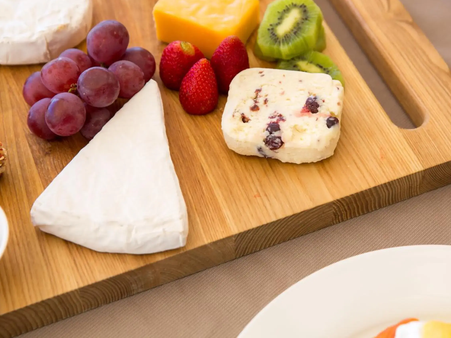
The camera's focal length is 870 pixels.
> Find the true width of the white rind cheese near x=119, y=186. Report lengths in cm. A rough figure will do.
About 11cm across.
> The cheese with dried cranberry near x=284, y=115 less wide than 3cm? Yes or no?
no
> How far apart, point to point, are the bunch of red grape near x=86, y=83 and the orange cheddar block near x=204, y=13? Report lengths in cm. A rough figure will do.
Roughly 11cm.
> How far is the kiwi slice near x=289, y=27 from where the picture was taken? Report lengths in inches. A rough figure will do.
Its depth is about 24in.
